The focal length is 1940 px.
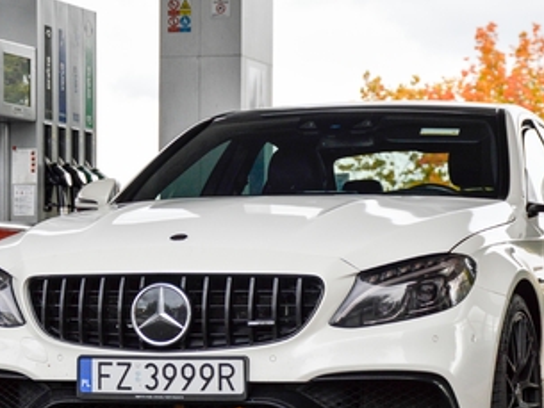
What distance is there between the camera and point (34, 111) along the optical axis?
39.9ft

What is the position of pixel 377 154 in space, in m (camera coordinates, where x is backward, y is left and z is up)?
(-8.21, -0.44, 0.21)

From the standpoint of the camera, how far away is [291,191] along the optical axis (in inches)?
311

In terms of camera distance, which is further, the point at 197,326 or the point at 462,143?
the point at 462,143

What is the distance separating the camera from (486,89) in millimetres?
48446

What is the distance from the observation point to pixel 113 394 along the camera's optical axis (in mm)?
6730

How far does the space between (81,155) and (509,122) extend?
5123 mm

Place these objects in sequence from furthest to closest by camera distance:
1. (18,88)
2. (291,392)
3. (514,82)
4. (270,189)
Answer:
1. (514,82)
2. (18,88)
3. (270,189)
4. (291,392)

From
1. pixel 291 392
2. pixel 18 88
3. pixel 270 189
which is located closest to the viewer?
pixel 291 392

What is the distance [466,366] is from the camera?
6662mm

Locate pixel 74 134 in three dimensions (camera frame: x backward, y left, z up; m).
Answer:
(-12.75, 1.30, 0.46)

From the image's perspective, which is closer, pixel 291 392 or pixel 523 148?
pixel 291 392

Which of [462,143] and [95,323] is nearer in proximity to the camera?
[95,323]

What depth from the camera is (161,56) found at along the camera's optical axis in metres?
13.1

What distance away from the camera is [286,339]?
6.61 meters

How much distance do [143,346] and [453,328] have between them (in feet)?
3.52

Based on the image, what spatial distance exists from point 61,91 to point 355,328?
6.26m

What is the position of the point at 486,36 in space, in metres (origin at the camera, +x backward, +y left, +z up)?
(-49.31, -5.43, 4.25)

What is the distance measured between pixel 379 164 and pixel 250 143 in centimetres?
61

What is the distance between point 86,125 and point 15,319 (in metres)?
6.00

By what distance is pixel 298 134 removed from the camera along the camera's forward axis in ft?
27.2

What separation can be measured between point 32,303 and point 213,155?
1777 millimetres

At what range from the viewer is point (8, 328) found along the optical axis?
6.96 meters
